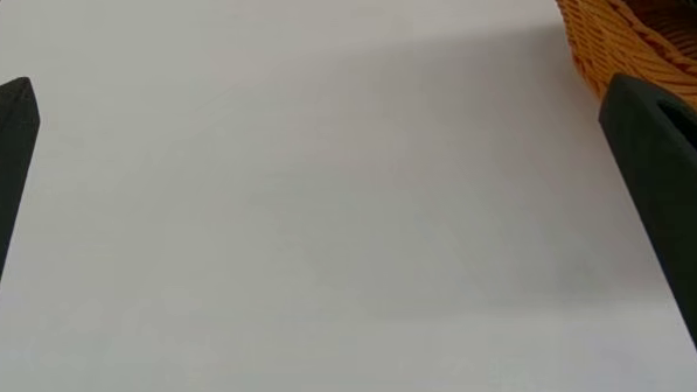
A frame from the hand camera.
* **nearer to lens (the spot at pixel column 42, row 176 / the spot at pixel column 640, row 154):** The spot at pixel column 640, row 154.
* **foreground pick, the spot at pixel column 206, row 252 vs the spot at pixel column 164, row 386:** The spot at pixel column 164, row 386.
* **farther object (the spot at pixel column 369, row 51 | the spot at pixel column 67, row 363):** The spot at pixel column 369, row 51.
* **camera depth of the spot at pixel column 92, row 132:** 17.3 in.
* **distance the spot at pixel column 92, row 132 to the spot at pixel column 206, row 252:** 4.8 in.
